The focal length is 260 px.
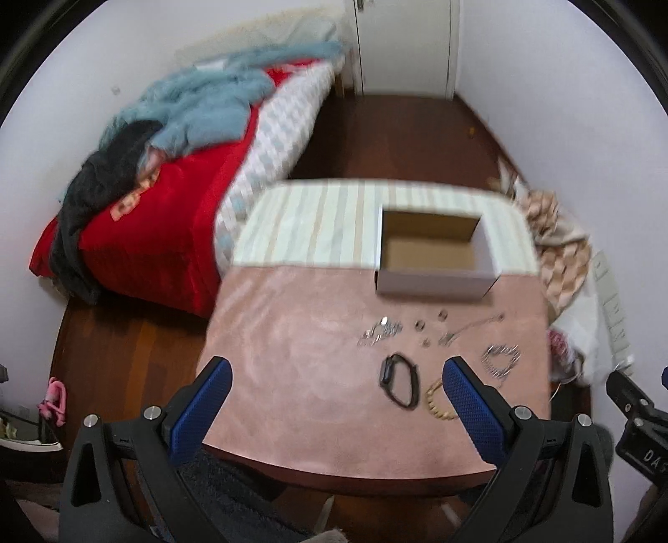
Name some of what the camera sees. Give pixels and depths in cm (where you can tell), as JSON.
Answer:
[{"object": "pink cloth", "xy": [317, 375], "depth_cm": 34.5}, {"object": "bed", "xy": [159, 233], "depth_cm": 47.8}, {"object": "black wristband watch", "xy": [399, 386], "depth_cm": 32.6}, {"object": "wooden bead bracelet", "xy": [438, 402]}, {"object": "thin silver chain", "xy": [448, 339]}, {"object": "thick silver chain", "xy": [501, 359]}]

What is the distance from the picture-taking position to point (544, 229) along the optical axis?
647mm

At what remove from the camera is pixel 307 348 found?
36.7 centimetres

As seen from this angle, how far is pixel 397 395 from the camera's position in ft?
1.047

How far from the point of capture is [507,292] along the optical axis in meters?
0.370

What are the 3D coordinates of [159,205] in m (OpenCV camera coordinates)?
(-0.436, -0.193, 0.502)

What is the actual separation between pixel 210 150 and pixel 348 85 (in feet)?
6.352

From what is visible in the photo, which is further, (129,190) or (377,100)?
(377,100)

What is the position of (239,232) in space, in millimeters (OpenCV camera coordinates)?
(-200, -106, 498)

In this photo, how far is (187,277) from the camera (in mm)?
547

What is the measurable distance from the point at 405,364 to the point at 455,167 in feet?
4.223

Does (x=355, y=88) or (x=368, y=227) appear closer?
(x=368, y=227)

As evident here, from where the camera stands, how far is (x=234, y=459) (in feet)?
0.957

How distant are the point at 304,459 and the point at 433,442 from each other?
175 millimetres

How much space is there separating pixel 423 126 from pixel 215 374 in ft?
6.206

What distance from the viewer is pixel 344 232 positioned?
46.5 cm

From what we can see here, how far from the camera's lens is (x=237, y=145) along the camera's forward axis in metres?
0.604

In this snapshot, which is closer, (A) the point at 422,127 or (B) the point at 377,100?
(A) the point at 422,127
